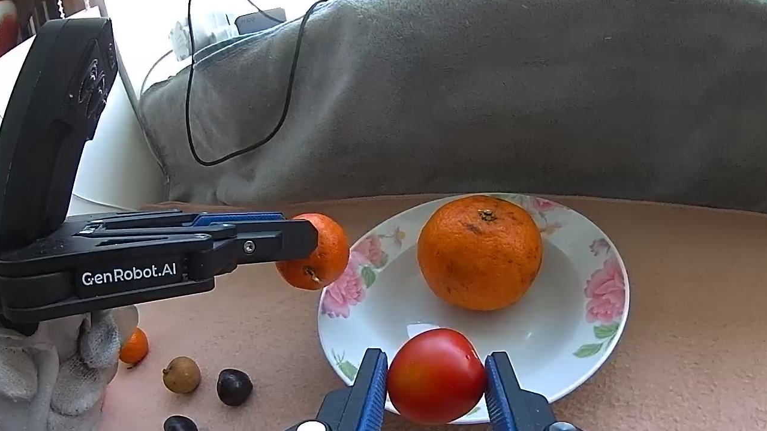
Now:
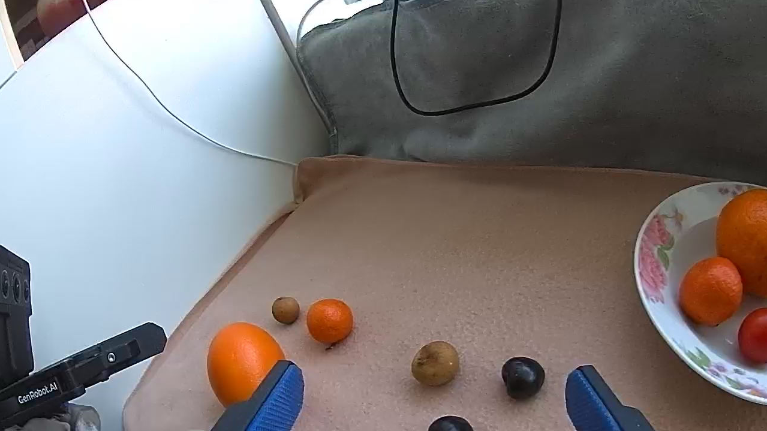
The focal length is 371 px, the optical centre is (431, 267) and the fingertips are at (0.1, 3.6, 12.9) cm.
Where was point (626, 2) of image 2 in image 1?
[348, 37]
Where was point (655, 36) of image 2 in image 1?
[369, 64]
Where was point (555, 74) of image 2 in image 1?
[301, 116]
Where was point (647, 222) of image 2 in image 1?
[357, 243]
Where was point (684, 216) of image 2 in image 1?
[405, 233]
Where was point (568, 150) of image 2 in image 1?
[318, 185]
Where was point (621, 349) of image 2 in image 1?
[319, 364]
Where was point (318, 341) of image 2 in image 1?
[123, 362]
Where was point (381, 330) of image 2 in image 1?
[164, 352]
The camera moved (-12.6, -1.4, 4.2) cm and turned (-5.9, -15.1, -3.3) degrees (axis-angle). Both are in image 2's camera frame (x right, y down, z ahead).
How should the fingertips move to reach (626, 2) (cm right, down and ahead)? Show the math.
In image 1: (348, 37)
Lens distortion: too large to triangulate
Depth ≈ 18.0 cm
Right of the camera ≈ 13.5 cm
Down from the camera ≈ -18.4 cm
From the fingertips = (right, down, depth) − fingertips = (13.5, -18.4, 18.0) − (0.1, 3.6, 12.9) = (13.4, -22.0, 5.1) cm
Would the fingertips close on that exact spot? no
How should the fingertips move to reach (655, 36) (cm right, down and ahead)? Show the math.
In image 1: (369, 64)
Lens distortion: too large to triangulate
Depth ≈ 17.9 cm
Right of the camera ≈ 15.2 cm
Down from the camera ≈ -15.6 cm
From the fingertips = (right, down, depth) − fingertips = (15.2, -15.6, 17.9) − (0.1, 3.6, 12.9) = (15.1, -19.2, 5.0) cm
Would the fingertips close on that exact spot? no
